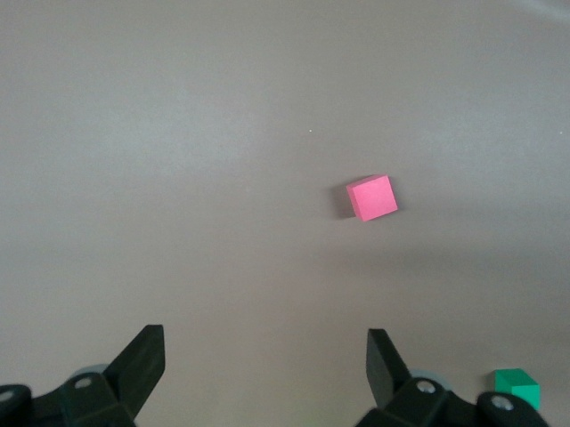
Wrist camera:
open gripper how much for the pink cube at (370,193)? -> 0.068 meters
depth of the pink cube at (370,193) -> 0.552 meters
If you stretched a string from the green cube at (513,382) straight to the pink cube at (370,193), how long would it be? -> 0.449 meters
